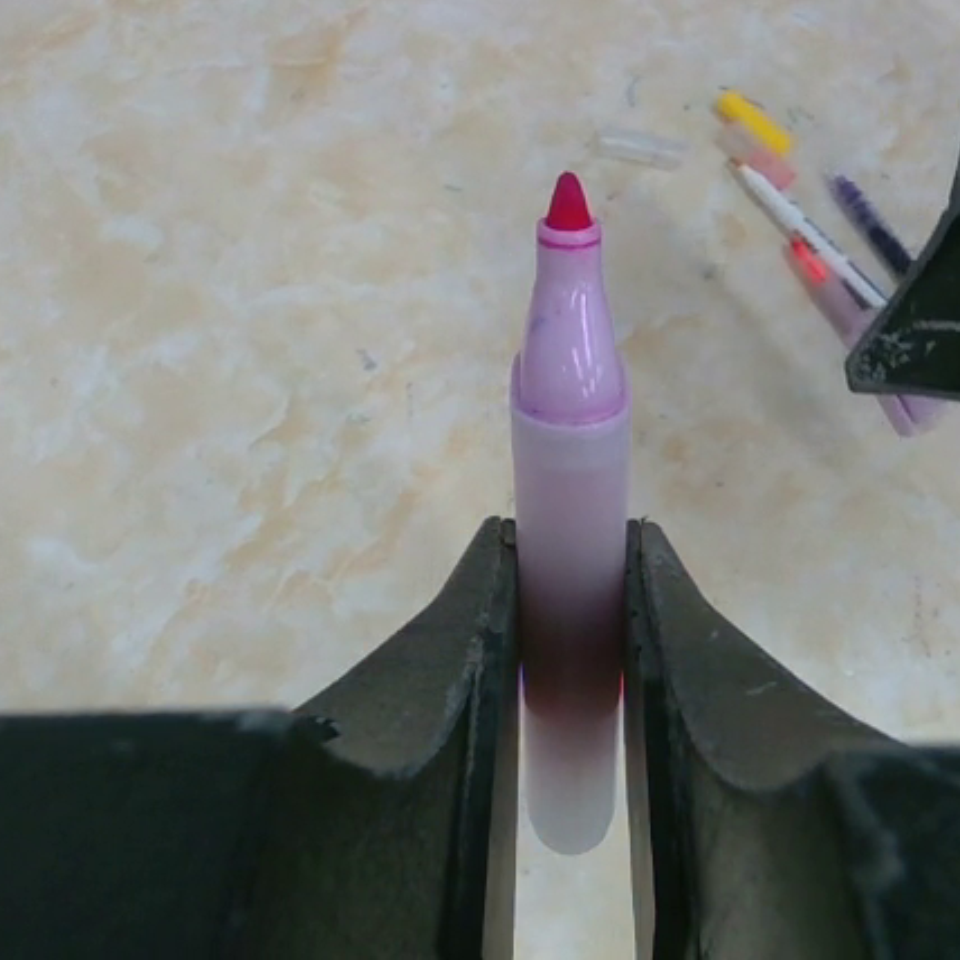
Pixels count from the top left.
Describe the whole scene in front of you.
My dark gripper jaws are holding an uncapped, pale pinkish-purple marker upright, with its red tip pointing away from me. Behind it is a beige, marbled surface. A few other pens and markers lie scattered toward the upper right, partly hidden by a dark part at the edge of the view.
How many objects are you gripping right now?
I'm gripping one object.
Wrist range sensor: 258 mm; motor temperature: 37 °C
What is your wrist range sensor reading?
My wrist range sensor reads 258 mm.
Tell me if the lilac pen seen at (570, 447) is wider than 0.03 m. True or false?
False.
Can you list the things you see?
I see an uncapped marker with a red tip in my gripper, some other pens and markers, a clear cap-like piece, and a marbled surface.
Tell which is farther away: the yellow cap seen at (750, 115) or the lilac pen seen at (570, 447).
The yellow cap is farther.
